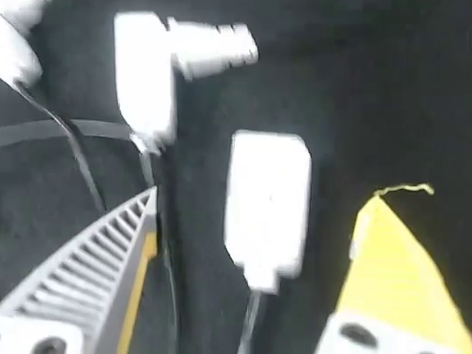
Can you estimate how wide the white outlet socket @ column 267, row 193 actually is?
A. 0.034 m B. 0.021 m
A
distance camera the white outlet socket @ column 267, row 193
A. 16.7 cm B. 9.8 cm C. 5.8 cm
A
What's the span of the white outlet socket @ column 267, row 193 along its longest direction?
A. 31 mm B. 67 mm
B
